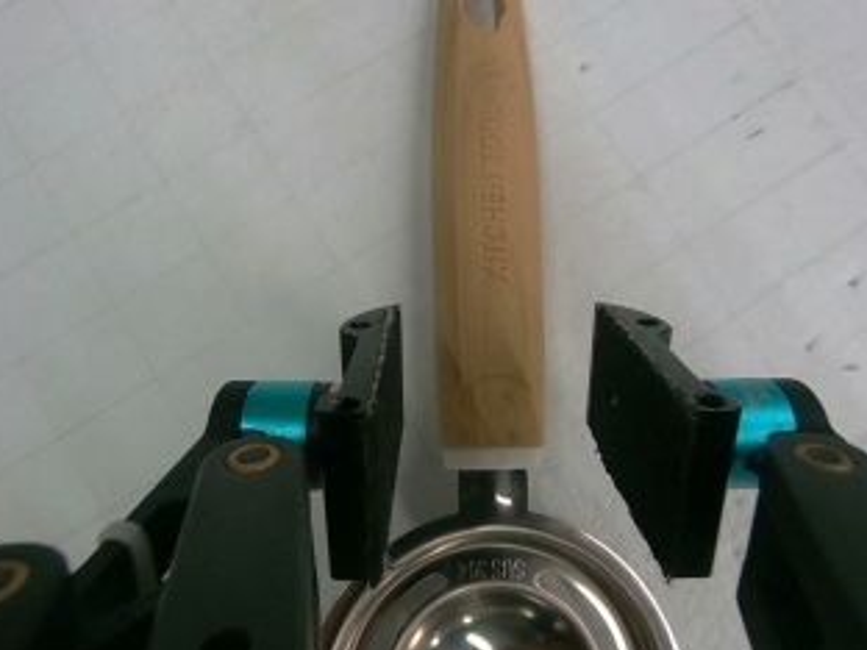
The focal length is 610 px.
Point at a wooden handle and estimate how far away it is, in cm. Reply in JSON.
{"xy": [487, 234], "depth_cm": 12.1}
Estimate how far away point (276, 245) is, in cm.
13.7
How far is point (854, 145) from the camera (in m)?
0.145
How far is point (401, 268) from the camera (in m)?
0.138
